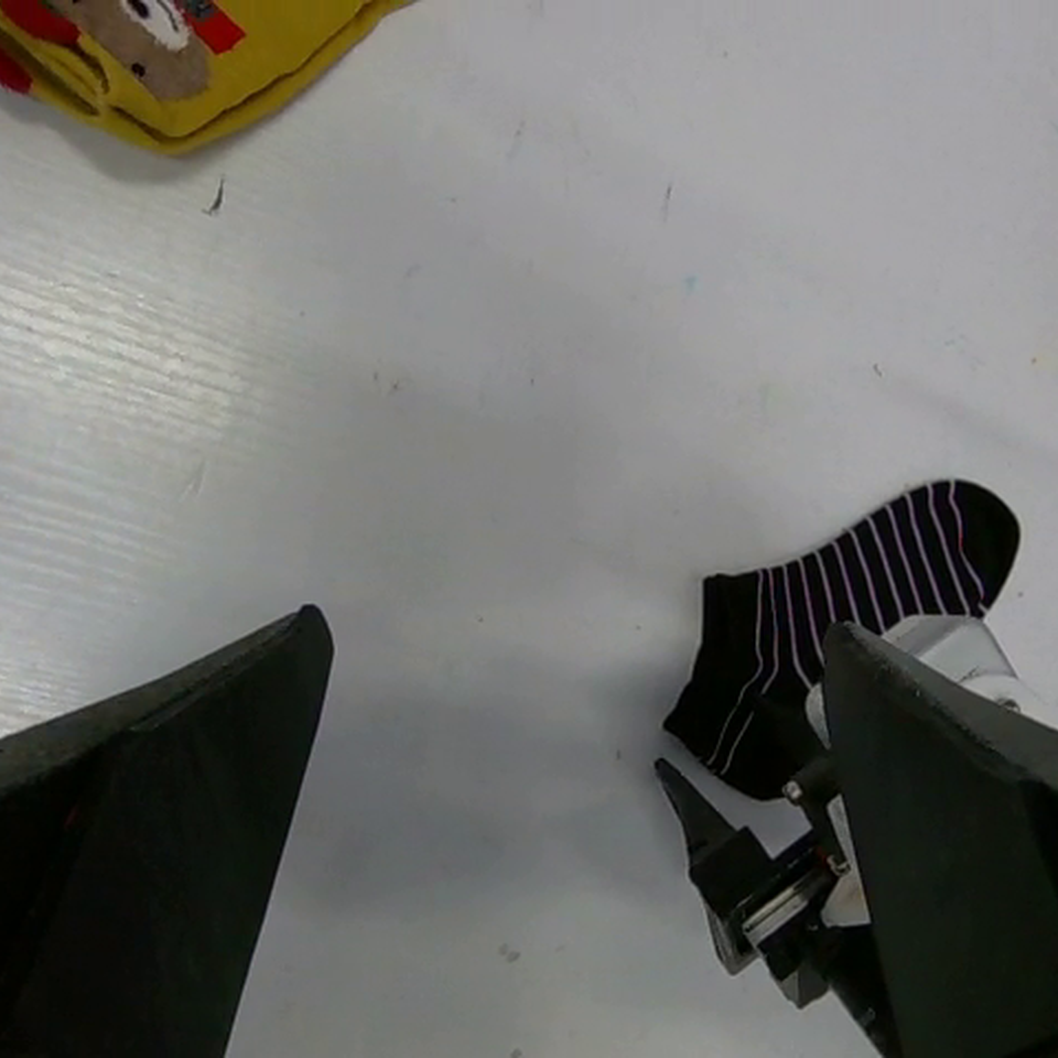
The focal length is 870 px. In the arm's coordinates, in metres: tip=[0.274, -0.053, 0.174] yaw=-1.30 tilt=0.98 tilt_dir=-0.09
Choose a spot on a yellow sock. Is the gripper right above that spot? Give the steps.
Yellow sock: at (173, 76)
Where the gripper would land: (367, 587)
Gap right in the picture: about -0.064 m
Gap up in the picture: about 0.152 m
Picture right, in the arm's axes = (cos(yaw), sin(yaw)) = (cos(-1.30), sin(-1.30)) = (0.267, -0.964)
Picture up, in the arm's axes = (-sin(yaw), cos(yaw)) = (0.964, 0.267)
Move = gap right * picture right + gap up * picture up = -0.064 * (0.267, -0.964) + 0.152 * (0.964, 0.267) = (0.129, 0.102) m
Goal = tip + move = (0.274, -0.053) + (0.129, 0.102) = (0.403, 0.049) m
Distance to move = sqrt(0.129^2 + 0.102^2) = 0.164 m
Lined up (within 0.02 m)? 0.164 >= 0.02, so no
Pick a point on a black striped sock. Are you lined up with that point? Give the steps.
Black striped sock: at (935, 552)
Where the gripper would land: (367, 587)
Gap right in the picture: about 0.262 m
Gap up in the picture: about 0.014 m
Picture right, in the arm's axes = (cos(yaw), sin(yaw)) = (cos(-1.30), sin(-1.30)) = (0.267, -0.964)
Picture up, in the arm's axes = (-sin(yaw), cos(yaw)) = (0.964, 0.267)
Move = gap right * picture right + gap up * picture up = 0.262 * (0.267, -0.964) + 0.014 * (0.964, 0.267) = (0.083, -0.249) m
Goal = tip + move = (0.274, -0.053) + (0.083, -0.249) = (0.357, -0.302) m
Distance to move = sqrt(0.083^2 + (-0.249)^2) = 0.262 m
Lined up (within 0.02 m)? 0.262 >= 0.02, so no
